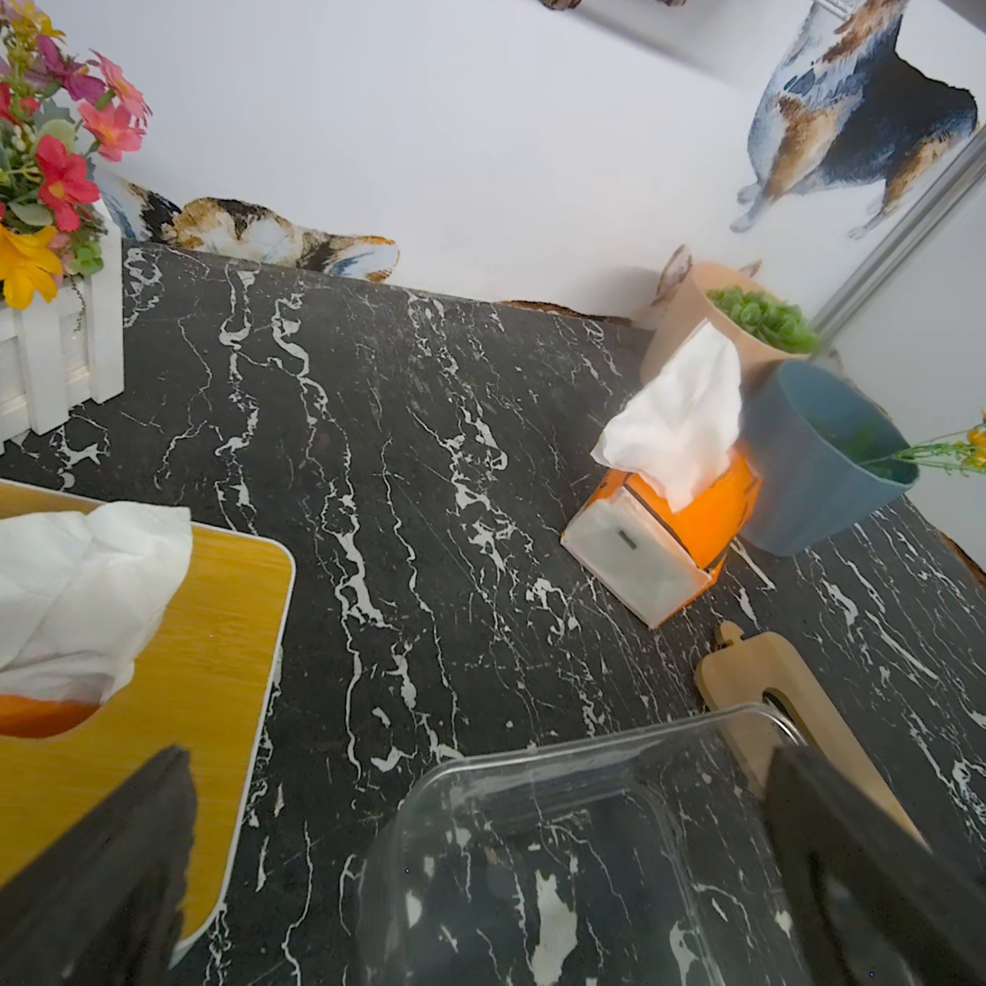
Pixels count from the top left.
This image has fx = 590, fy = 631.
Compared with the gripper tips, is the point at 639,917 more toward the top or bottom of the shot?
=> The point at 639,917 is closer to the bottom edge than the gripper tips.
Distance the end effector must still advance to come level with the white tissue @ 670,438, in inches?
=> 13.0 inches or so.
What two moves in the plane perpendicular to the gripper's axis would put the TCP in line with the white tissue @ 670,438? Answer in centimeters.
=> The sideways and vertical offset from the gripper's axis to the white tissue @ 670,438 is 13.3 centimeters right and 10.7 centimeters down.
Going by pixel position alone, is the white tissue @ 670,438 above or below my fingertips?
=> The white tissue @ 670,438 appears above the fingertips in the photo.
